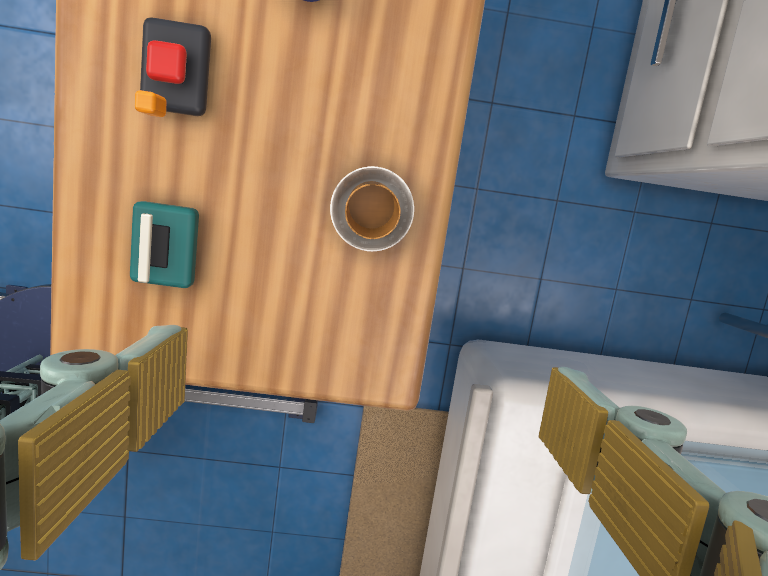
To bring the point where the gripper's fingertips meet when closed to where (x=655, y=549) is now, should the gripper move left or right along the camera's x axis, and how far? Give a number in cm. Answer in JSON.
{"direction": "right", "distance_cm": 7.8}

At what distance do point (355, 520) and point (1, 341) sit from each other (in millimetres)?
1184

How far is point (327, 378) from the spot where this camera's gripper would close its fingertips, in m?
0.63

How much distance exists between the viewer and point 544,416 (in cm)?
21.2

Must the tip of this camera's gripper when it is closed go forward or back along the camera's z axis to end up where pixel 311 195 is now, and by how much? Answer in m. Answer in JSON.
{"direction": "forward", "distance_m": 0.554}

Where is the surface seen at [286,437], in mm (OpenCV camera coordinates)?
(-324, 497, 1671)

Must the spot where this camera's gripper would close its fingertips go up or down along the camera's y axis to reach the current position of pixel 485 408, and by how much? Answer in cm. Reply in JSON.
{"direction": "down", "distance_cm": 24.6}

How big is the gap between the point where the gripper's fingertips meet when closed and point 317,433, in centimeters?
155.1

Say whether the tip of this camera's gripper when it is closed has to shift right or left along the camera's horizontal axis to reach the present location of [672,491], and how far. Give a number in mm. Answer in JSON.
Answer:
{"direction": "right", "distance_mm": 80}

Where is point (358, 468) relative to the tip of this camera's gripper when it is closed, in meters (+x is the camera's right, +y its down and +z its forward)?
(-0.079, 0.560, 1.476)

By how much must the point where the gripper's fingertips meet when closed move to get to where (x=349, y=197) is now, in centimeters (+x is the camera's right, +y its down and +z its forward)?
(-4.1, -16.4, 47.8)

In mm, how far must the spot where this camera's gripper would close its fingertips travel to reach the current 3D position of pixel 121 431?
88

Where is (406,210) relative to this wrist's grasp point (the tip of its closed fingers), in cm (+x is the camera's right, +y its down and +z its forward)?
(3.9, -15.6, 53.7)

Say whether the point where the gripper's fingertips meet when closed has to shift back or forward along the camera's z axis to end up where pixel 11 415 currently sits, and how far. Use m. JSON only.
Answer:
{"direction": "back", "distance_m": 0.076}

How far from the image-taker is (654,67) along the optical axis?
1.29m

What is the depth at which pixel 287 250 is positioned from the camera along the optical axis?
770 millimetres

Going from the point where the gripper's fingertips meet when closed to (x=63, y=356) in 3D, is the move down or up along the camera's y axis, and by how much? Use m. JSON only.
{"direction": "up", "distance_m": 0.021}

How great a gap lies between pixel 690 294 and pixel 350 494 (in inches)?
51.28

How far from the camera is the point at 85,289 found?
77.2 cm

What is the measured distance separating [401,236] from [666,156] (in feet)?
2.82
